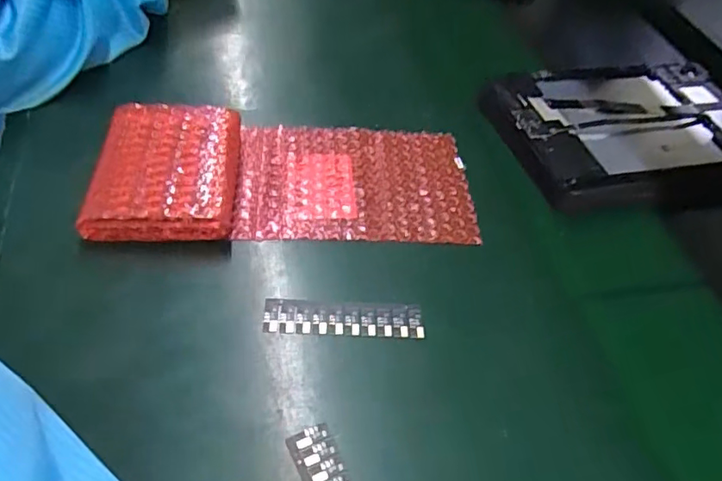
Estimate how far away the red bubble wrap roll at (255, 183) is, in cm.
41.8
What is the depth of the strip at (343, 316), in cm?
35.3
